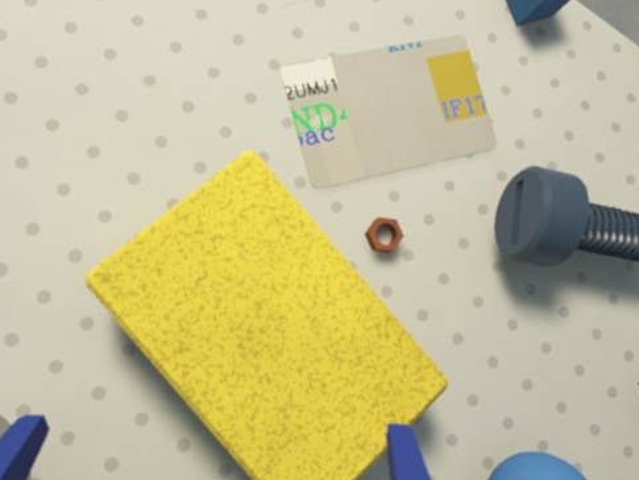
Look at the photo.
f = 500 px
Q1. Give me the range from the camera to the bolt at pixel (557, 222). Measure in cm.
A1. Close to 18.1 cm.

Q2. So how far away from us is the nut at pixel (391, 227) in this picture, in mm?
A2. It's 204 mm away.

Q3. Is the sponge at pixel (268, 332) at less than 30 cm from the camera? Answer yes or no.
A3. yes

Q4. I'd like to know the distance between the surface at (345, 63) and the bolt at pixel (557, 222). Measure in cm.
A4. approx 10.6 cm

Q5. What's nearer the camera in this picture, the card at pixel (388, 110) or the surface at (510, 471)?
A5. The surface at (510, 471), I think.

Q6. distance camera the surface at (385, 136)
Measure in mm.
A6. Approximately 213 mm.

